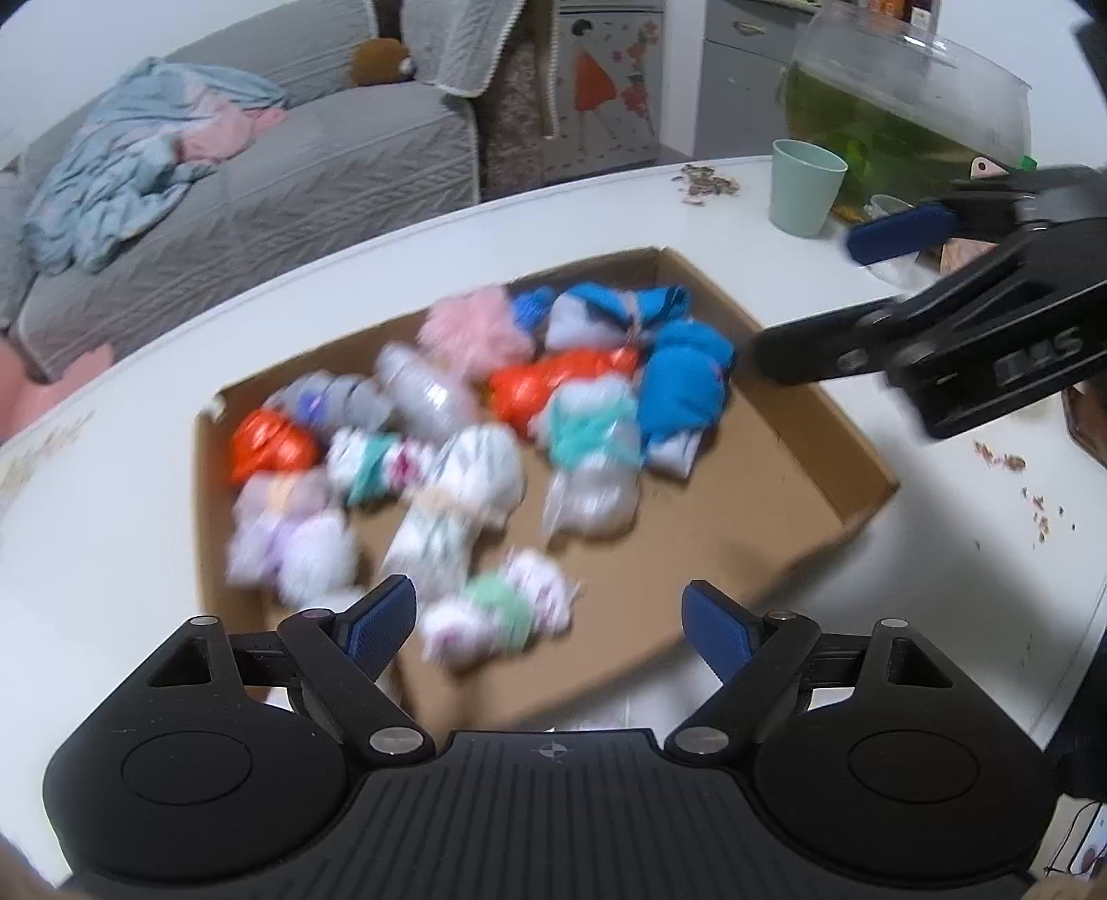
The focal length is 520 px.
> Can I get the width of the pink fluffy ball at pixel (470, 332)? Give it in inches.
It's about 2in across.
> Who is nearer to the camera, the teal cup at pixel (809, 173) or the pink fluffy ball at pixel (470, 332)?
The pink fluffy ball, it seems.
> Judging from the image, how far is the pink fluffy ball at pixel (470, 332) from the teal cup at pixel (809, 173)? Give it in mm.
Close to 351mm.
